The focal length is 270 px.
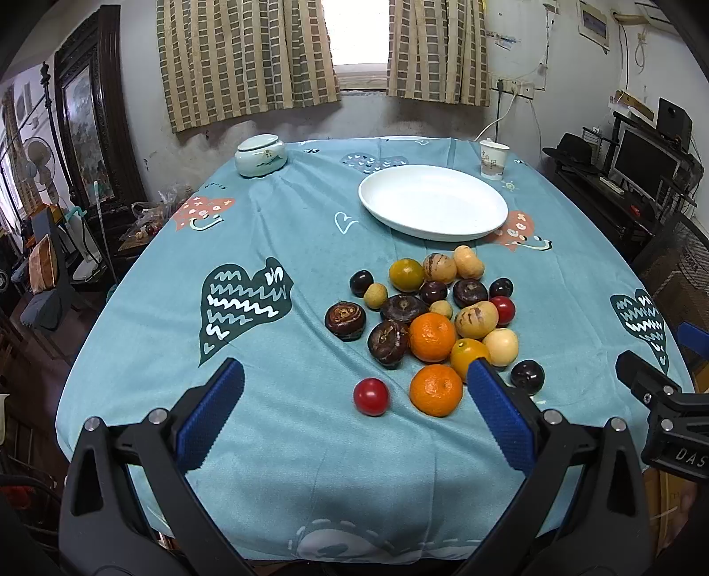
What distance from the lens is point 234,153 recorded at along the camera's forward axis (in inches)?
47.21

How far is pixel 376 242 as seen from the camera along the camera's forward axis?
378 millimetres

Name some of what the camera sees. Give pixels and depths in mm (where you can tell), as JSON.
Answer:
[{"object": "yellow-orange fruit", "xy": [468, 355]}, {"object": "pale round fruit", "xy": [501, 346], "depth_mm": 217}, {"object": "paper cup", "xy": [493, 158], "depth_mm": 509}, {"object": "white plate", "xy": [433, 207], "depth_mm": 443}, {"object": "lidded ceramic jar", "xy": [260, 156], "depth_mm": 573}, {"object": "worktop", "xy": [284, 461], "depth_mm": 176}]

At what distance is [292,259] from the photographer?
0.364 metres

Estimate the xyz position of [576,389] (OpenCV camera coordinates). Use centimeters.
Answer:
(22.9, 11.2, 19.4)

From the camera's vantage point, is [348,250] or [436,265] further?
[348,250]

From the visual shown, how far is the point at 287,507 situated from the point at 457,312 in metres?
0.254

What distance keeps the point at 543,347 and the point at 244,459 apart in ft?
1.025

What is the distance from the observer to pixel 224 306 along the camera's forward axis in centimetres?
30.5

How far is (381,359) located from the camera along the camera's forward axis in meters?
0.235

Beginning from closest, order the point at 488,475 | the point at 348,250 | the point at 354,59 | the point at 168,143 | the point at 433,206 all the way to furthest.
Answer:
1. the point at 488,475
2. the point at 348,250
3. the point at 433,206
4. the point at 354,59
5. the point at 168,143

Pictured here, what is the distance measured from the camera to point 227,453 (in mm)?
176

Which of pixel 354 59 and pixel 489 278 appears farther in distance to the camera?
pixel 354 59

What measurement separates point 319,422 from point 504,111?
4.832 feet

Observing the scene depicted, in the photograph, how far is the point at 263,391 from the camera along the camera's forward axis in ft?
0.744

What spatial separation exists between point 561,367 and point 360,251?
293 mm

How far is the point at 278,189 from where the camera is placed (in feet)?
1.723

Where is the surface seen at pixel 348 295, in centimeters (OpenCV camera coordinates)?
(-0.6, 1.7, 31.4)
